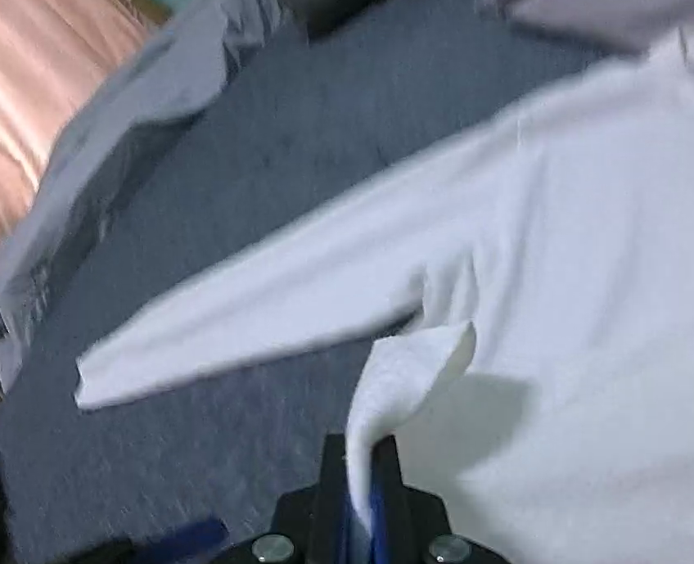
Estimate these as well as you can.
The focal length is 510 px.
- How far is point (547, 316) from me, looking through this camera? Use cm. Round it.
- Depth: 26 cm.
- How far is point (277, 370) from me, looking through this camera? Use cm. Round it.
- Depth: 37 cm.
- How far is point (292, 39) from me, looking through this camera? Use cm. Round it.
- Depth: 91 cm.
- How far is point (254, 402) from me, looking through this camera? Use cm. Round it.
- Depth: 36 cm.
- How far is point (52, 113) from me, looking through this camera? Use cm. Round it.
- Depth: 139 cm.
- How far is point (218, 361) from me, looking through this camera? Use cm. Round it.
- Depth: 41 cm.
- Straight-line distance, point (218, 361) to point (254, 402)? Use cm. Round it.
- It comes to 7 cm.
